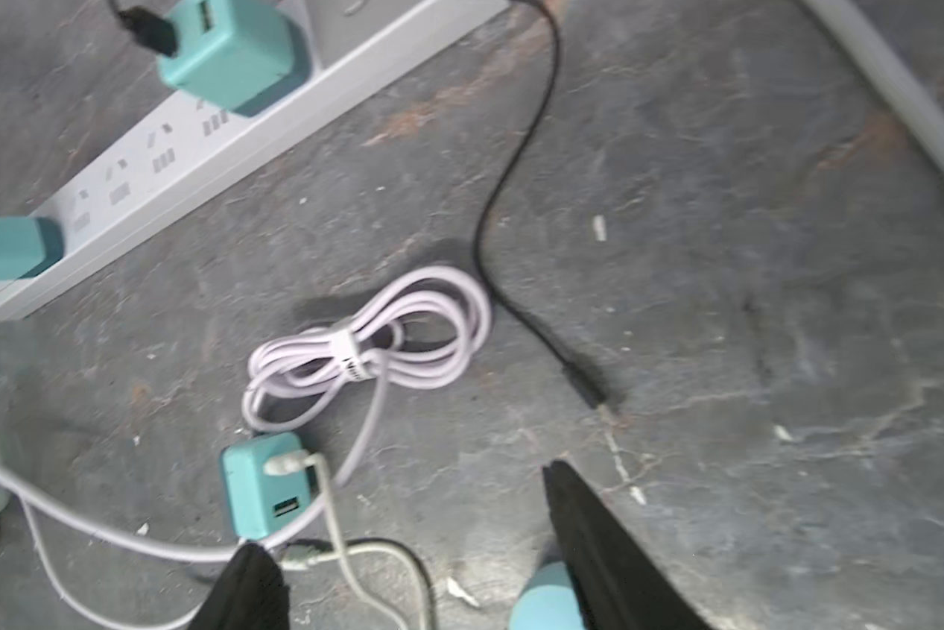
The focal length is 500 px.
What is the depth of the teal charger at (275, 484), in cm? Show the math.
Physical span: about 3.7 cm
Edges: (226, 494), (308, 478)
Apparent span = sqrt((308 - 226)^2 + (494 - 478)^2) = 84 px
Distance = focal length * physical span / apparent span = 500 * 3.7 / 84 = 22.0 cm
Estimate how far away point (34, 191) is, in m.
0.396
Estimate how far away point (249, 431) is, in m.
0.268
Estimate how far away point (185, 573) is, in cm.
27.7
